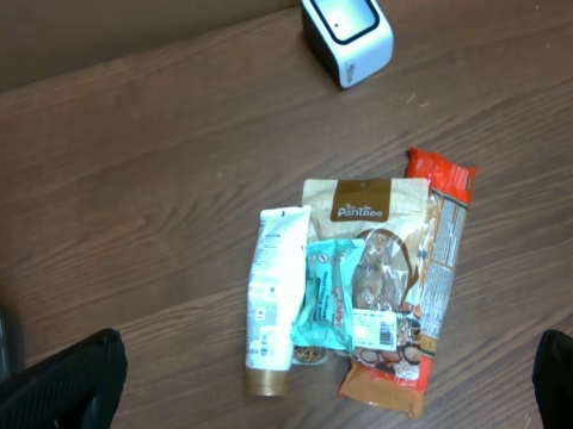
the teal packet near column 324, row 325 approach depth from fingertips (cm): 25.5
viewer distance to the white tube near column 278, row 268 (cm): 45.1
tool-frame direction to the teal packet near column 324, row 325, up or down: down
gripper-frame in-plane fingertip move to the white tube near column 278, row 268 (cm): left by 5.2 / down by 18.2
